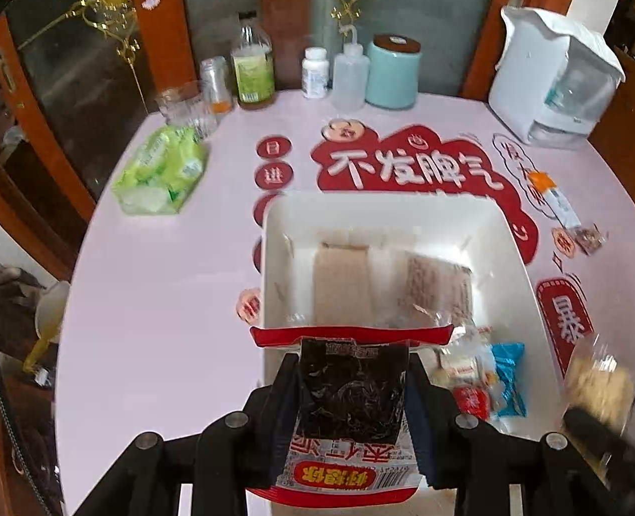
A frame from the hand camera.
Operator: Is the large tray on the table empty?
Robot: No, there are several packaged items in it.
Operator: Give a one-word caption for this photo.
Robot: Snacks
Operator: Give me the depth of the point at (341, 56). Roughly is fine. Spell it out.
Robot: forty-five centimetres
Operator: What's the 3D distance the flat packet near (352, 389) to the soft green pack near (161, 171)? Roughly is fine. Spell it out.
Robot: forty-one centimetres
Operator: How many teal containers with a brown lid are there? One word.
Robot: One
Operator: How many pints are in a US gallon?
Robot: There are eight pints in a US gallon.
Operator: For this image, determine the depth of the flat packet near (352, 389). Roughly is fine. Spell it out.
Robot: ten centimetres
